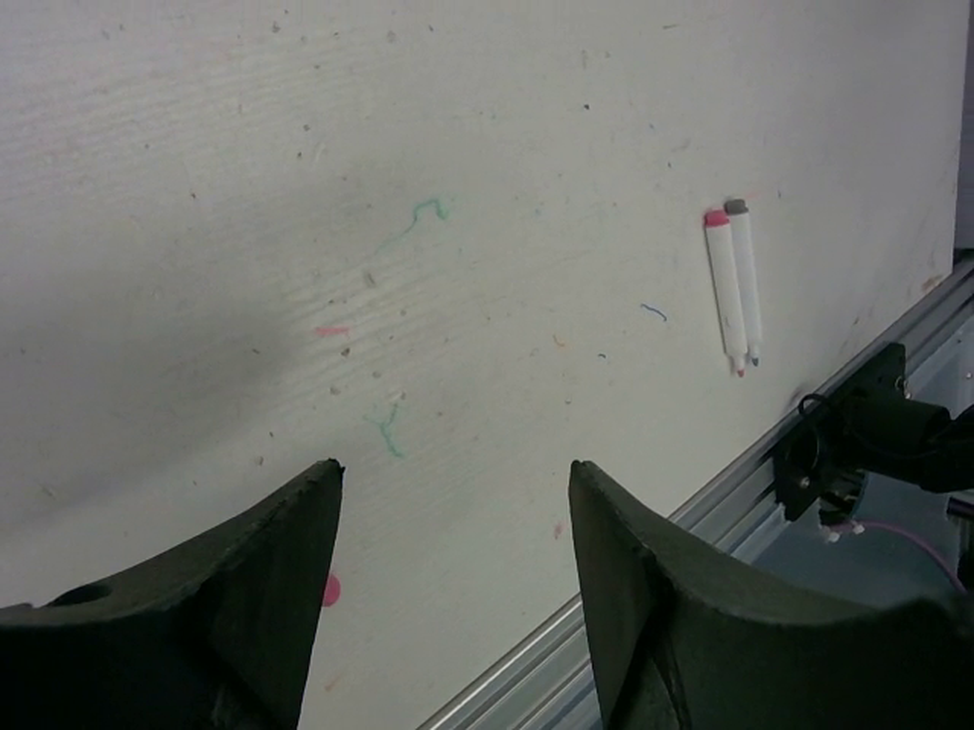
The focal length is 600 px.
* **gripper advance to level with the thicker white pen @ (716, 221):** 0.206 m.
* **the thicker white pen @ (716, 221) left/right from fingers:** Right: 0.134 m.
